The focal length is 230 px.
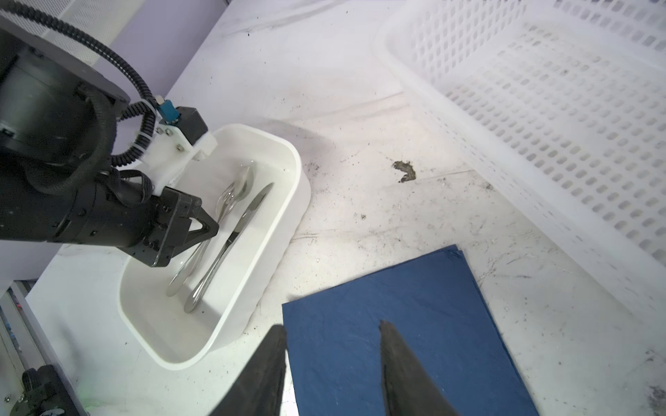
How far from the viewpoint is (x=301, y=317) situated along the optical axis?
0.841 ft

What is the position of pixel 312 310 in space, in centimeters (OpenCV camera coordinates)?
(-1.9, 11.2, 25.6)

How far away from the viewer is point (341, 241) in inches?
10.91

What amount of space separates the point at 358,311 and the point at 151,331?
8.64 inches

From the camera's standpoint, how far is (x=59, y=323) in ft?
1.20

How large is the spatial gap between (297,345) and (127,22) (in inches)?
19.98

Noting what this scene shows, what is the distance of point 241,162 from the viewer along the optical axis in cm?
36.2

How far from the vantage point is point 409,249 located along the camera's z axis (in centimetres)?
25.2

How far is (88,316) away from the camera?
35.2cm

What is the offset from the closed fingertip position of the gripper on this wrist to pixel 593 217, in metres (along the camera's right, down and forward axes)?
(0.149, -0.042, 0.036)

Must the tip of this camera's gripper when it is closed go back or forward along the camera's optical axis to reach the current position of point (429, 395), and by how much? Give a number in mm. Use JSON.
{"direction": "back", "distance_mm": 35}

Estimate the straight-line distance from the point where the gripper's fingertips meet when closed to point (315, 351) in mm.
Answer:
176

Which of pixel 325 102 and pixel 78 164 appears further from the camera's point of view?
pixel 325 102

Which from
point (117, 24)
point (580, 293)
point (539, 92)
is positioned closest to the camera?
point (580, 293)

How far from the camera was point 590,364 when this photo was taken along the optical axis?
18.5cm

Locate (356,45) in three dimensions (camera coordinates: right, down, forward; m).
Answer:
(0.044, -0.239, 0.382)

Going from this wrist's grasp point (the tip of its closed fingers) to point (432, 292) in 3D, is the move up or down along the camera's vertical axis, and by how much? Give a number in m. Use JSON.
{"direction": "down", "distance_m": 0.034}

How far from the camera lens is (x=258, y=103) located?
0.41 meters

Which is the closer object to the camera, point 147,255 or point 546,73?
point 147,255

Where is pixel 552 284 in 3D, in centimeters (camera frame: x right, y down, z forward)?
(19.9, 7.0, 20.8)

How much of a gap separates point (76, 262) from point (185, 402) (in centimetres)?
32.5

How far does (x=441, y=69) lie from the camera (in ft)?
0.94

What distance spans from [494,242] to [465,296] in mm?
59

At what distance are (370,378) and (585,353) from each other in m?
0.17

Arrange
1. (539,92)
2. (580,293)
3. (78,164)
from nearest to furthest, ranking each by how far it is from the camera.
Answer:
1. (78,164)
2. (580,293)
3. (539,92)

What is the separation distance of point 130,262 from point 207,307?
0.10 meters

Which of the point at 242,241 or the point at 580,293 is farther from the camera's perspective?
the point at 242,241
